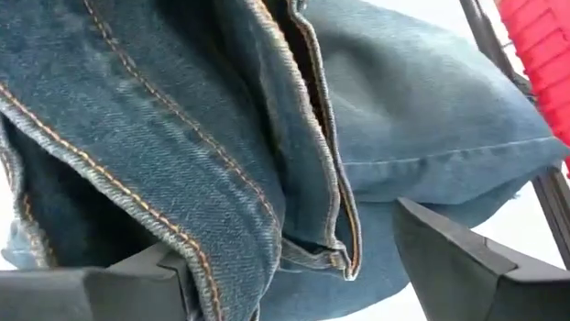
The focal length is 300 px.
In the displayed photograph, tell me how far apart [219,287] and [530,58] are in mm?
558

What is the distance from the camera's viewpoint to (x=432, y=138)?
0.24 metres

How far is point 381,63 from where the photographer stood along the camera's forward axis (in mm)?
248

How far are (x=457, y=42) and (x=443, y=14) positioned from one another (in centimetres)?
26.5

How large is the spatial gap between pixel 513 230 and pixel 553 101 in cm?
19.9

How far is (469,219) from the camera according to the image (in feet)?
0.83

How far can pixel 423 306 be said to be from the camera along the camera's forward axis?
0.08 metres

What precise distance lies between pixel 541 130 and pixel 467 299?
0.817 feet

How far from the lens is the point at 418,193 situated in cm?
23.9

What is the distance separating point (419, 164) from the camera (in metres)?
0.24

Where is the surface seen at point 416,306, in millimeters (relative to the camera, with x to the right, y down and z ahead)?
(137, 152, 301)

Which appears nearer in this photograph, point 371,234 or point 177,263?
point 177,263

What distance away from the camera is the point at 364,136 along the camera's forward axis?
239 mm

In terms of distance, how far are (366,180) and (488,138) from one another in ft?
0.36

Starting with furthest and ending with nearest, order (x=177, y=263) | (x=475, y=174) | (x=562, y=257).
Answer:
(x=562, y=257) > (x=475, y=174) > (x=177, y=263)

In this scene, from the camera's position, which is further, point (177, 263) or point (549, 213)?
point (549, 213)

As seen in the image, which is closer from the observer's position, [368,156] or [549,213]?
[368,156]

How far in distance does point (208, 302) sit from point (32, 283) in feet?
0.14

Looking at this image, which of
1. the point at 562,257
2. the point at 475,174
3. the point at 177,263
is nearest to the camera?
the point at 177,263

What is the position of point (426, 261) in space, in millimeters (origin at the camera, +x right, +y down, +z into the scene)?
(40, 28, 81)

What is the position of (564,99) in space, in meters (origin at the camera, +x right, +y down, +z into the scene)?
(0.385, -0.084, 0.393)

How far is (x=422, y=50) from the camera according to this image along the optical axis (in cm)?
24.7

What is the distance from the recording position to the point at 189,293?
6.5 cm
